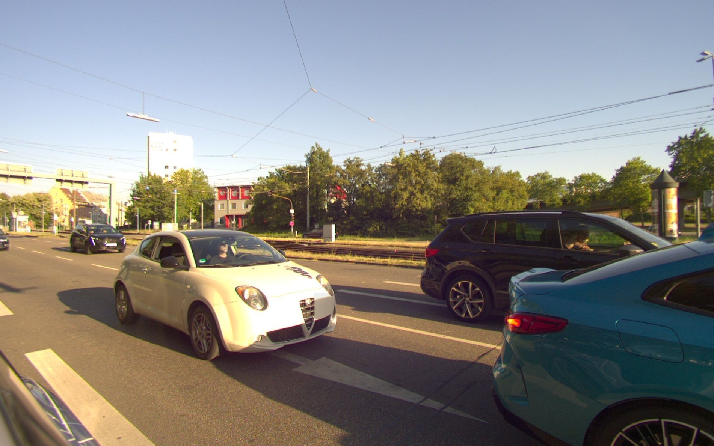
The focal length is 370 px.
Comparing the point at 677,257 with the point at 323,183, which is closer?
the point at 677,257

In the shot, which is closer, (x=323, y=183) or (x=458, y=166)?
(x=458, y=166)

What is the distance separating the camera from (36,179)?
109ft

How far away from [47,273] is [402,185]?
41733 millimetres

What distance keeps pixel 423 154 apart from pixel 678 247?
46.1 m

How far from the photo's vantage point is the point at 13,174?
105 feet

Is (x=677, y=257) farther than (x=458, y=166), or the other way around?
(x=458, y=166)

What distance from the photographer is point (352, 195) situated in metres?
56.7

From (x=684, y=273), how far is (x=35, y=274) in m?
16.0

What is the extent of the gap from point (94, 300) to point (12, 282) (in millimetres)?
5315

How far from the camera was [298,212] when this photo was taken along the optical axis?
6505 cm

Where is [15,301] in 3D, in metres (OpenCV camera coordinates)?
(-6.98, 1.56, 7.57)

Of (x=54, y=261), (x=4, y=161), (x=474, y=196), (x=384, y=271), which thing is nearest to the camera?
(x=384, y=271)

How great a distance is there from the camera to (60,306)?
7161 mm

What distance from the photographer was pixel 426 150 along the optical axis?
156 ft

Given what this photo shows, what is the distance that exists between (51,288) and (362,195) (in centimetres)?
5258

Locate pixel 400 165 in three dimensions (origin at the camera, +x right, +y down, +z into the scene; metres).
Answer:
(5.58, -7.20, 48.31)

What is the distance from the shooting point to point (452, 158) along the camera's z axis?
1912 inches

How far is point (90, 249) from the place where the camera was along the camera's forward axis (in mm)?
20344

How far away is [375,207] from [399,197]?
248 inches

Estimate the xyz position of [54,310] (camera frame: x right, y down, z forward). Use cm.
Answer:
(-553, 155, 679)

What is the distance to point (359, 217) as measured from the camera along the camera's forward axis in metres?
54.6

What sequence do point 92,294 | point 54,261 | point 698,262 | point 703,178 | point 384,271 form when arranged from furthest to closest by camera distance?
point 703,178 → point 54,261 → point 384,271 → point 92,294 → point 698,262
